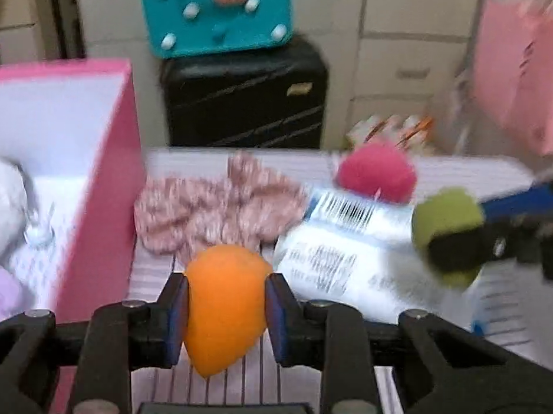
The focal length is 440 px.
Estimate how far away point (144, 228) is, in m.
0.294
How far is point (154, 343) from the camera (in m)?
0.099
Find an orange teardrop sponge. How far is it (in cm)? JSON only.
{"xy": [227, 276], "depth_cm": 15.8}
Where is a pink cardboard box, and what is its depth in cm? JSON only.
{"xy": [67, 119], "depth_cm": 33.5}
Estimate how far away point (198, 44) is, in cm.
88.7
